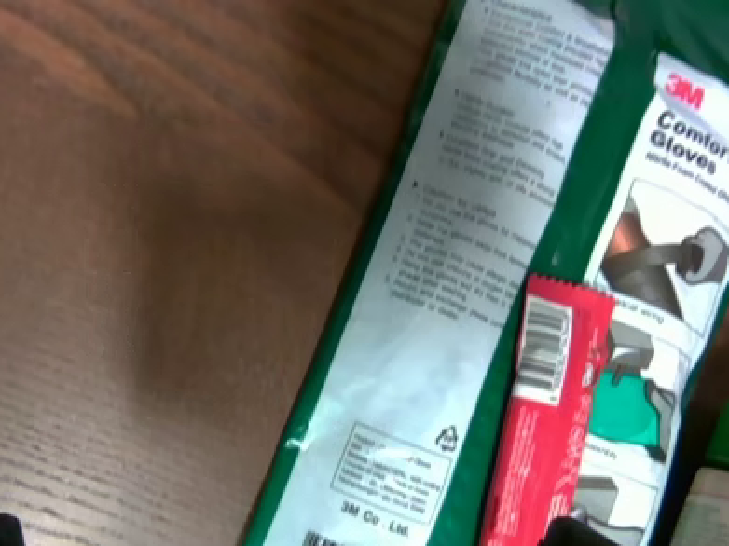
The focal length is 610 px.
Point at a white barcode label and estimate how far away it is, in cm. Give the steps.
Pixel: (547, 315)
Endpoints: (537, 399), (550, 303)
Size in the image = sqrt((550 - 537)^2 + (399 - 303)^2) = 97 px
Actual size: about 3.1 cm
Distance from the camera = focal length * actual size / size in the image = 610 * 3.1 / 97 = 19.5 cm
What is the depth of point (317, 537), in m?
0.192
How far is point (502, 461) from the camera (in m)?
0.191
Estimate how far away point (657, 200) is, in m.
0.203
